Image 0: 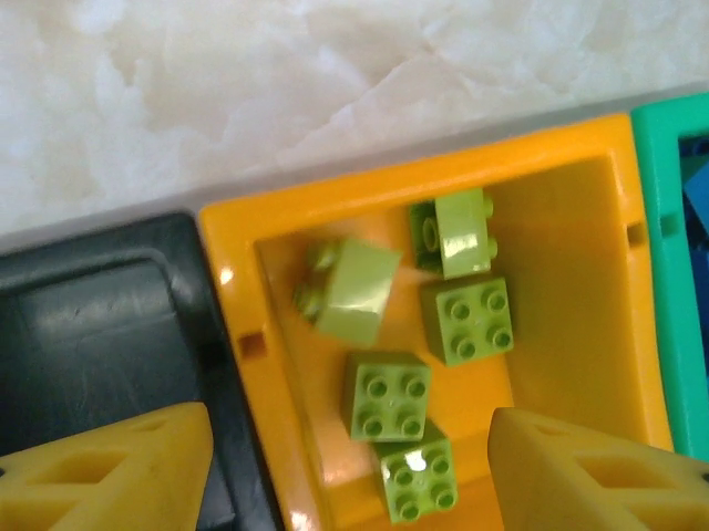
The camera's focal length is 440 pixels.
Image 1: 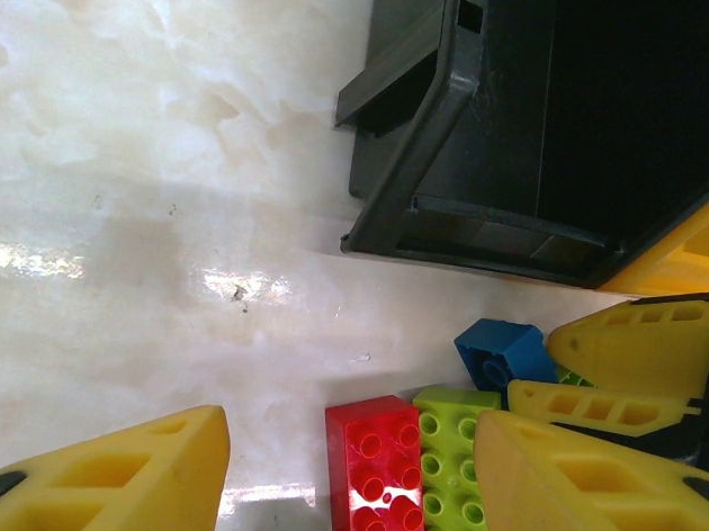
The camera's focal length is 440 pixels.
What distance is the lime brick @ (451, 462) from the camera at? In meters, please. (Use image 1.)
0.171 meters
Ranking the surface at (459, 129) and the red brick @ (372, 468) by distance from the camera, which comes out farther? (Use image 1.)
The surface at (459, 129)
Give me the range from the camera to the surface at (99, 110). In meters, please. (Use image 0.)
0.162 meters
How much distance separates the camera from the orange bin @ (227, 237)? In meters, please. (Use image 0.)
0.101 meters
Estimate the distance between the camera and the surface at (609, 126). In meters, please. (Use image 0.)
0.120 meters
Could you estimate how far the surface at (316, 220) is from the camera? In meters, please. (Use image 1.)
0.173 meters
